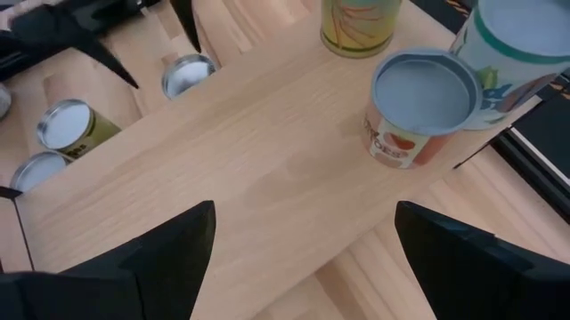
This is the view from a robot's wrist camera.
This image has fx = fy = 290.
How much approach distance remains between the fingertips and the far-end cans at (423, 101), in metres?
0.092

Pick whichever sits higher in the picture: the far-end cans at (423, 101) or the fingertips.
the far-end cans at (423, 101)

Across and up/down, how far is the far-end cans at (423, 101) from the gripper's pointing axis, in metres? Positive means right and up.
[0.080, 0.027]

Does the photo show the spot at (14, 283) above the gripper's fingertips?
no

